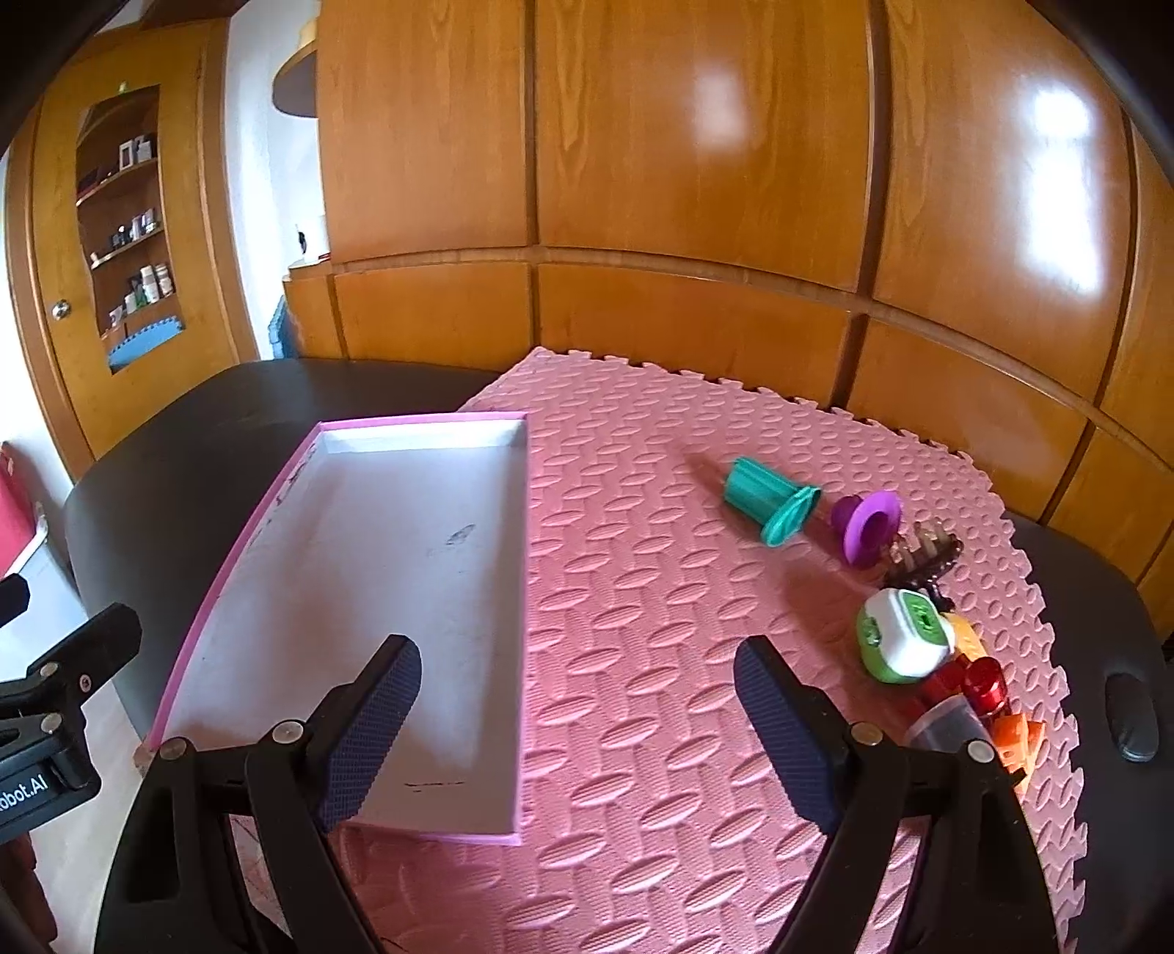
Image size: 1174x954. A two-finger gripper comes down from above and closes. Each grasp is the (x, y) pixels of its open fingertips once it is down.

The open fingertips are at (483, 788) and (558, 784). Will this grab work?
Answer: Yes

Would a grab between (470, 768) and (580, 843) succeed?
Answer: Yes

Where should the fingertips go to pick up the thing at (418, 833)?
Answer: [[490, 804], [553, 802]]

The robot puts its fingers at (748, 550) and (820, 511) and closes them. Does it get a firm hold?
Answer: Yes

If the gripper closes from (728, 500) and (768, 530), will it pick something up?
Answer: No

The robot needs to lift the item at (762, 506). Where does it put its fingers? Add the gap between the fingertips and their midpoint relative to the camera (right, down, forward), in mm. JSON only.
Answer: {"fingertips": [[710, 487], [819, 531]], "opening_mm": 86, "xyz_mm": [133, -2, 301]}

